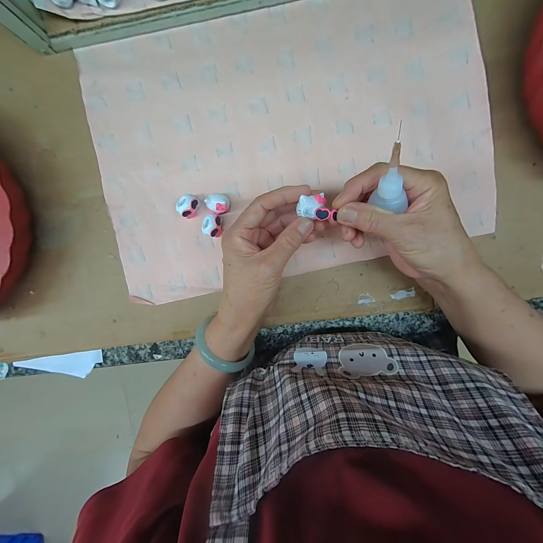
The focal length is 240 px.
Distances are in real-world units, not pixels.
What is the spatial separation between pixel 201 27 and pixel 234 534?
0.442 metres

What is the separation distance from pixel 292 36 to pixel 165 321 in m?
0.357

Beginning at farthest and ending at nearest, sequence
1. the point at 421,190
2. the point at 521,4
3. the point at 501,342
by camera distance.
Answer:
the point at 521,4, the point at 501,342, the point at 421,190

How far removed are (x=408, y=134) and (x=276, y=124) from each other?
148 mm

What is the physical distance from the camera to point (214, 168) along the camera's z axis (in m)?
0.276

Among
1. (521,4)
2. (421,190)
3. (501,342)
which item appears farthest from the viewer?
(521,4)

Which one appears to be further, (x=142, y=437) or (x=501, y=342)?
(x=142, y=437)

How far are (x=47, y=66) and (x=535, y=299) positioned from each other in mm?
655

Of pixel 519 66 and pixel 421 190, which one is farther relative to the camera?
pixel 519 66

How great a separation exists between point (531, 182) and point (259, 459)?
39.4 centimetres

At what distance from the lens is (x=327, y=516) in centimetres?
14.1

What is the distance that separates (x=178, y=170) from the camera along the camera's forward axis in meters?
0.273

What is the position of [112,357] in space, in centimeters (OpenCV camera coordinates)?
(-20.6, 11.2, 30.9)

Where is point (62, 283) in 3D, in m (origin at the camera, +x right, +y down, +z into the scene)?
(-0.261, 0.014, 0.297)

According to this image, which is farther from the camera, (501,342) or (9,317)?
(9,317)

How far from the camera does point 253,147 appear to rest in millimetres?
273

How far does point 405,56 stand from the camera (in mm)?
260

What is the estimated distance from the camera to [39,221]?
11.20 inches

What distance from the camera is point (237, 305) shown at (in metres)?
0.208

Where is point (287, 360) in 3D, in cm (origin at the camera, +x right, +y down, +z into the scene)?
(1.6, 8.8, 23.4)

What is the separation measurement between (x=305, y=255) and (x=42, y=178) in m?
0.321

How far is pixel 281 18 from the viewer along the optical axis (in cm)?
26.0

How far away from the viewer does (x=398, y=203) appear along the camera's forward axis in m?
0.185
